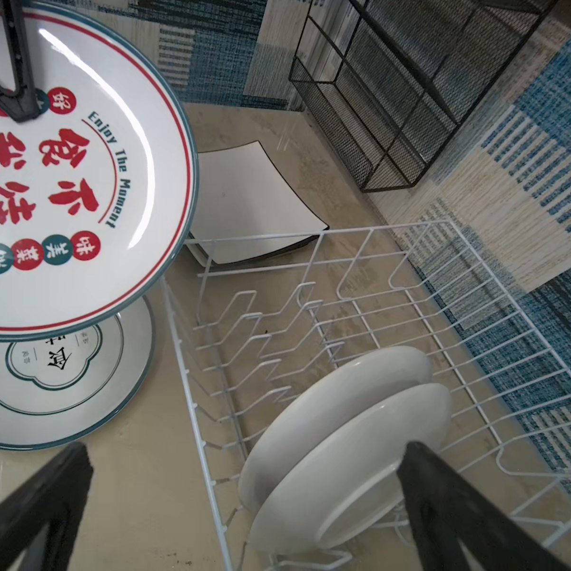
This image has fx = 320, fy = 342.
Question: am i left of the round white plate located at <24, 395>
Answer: No.

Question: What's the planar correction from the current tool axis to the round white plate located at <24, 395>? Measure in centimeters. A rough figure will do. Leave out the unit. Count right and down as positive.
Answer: -21, 14

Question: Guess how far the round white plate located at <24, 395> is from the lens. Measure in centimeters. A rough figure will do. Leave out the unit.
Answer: 31

